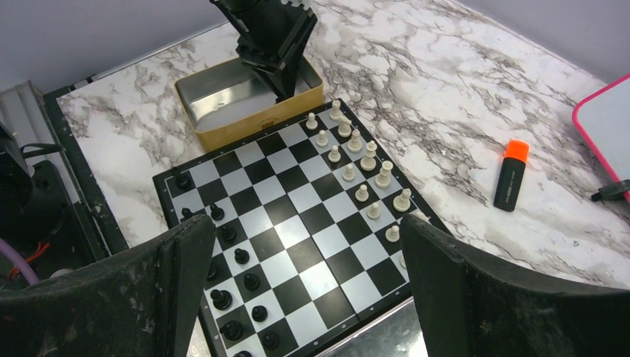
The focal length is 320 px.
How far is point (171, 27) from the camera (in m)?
0.607
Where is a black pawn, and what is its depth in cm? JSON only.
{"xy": [219, 295], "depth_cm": 31.5}
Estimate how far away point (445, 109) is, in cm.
48.5
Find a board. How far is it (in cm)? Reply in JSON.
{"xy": [325, 262], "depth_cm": 35.1}
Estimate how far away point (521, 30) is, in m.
0.582
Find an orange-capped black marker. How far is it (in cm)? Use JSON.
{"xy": [512, 167], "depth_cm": 41.1}
